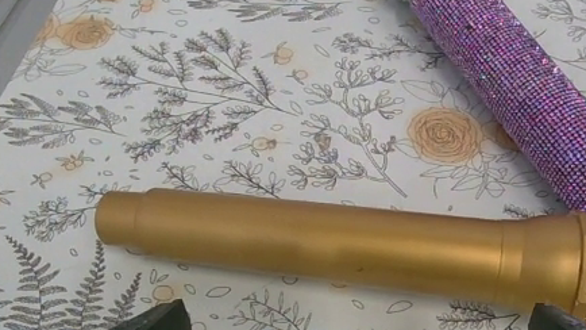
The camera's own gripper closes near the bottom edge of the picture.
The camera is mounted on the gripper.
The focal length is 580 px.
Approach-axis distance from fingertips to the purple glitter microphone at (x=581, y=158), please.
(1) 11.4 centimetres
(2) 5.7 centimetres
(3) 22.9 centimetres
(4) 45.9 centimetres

(1)

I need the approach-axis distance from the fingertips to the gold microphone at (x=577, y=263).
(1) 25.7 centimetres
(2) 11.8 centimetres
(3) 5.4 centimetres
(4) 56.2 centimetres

(3)

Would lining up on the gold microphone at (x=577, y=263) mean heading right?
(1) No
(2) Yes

(2)

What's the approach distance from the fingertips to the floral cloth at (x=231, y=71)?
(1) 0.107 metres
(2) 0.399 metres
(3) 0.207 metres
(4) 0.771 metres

(3)

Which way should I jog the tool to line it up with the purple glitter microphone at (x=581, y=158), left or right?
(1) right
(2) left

(1)

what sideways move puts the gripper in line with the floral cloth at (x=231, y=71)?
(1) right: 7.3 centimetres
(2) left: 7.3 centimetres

(2)

